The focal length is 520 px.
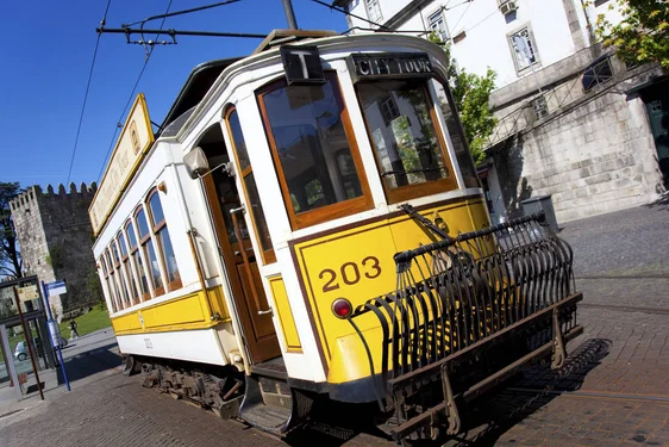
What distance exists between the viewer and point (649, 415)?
349 cm

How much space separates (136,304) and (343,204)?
5.81m

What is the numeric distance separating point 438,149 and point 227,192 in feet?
7.61

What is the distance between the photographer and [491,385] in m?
3.42

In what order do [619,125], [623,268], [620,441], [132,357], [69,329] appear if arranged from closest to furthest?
[620,441]
[623,268]
[132,357]
[619,125]
[69,329]

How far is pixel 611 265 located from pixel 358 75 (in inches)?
265

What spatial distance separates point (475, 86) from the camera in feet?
59.9

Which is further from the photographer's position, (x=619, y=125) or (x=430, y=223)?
(x=619, y=125)

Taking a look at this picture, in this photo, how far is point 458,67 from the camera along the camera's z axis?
25.3m

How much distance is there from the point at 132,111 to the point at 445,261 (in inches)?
166

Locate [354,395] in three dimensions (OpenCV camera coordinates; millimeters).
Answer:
(128, 1120, 3392)

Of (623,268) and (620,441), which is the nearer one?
(620,441)

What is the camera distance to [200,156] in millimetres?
4788

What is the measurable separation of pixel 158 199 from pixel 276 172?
7.90 feet

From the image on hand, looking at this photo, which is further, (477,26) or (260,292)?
(477,26)

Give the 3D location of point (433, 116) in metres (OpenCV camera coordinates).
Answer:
(0.82, -0.88, 4.29)

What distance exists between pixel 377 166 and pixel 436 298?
1080 millimetres

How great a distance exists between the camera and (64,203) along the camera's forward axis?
52.8 m

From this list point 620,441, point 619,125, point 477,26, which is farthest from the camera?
point 477,26

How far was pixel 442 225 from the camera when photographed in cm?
403

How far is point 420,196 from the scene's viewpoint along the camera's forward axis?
4043 millimetres

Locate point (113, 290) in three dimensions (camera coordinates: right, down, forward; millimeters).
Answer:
(-4507, 1361, 10669)

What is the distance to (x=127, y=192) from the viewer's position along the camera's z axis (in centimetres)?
710
